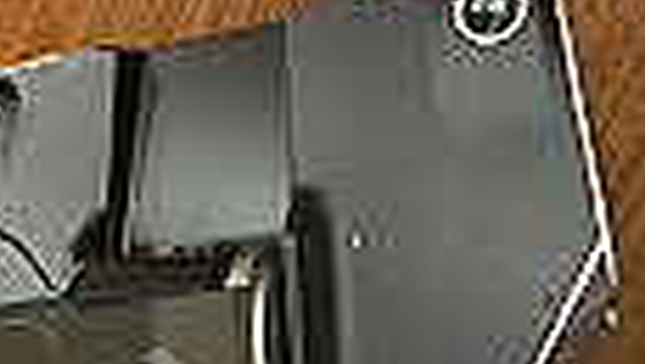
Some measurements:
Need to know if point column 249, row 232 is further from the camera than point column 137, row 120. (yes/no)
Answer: No
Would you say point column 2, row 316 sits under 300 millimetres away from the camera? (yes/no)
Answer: Yes
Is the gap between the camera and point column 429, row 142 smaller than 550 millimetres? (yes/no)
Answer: Yes
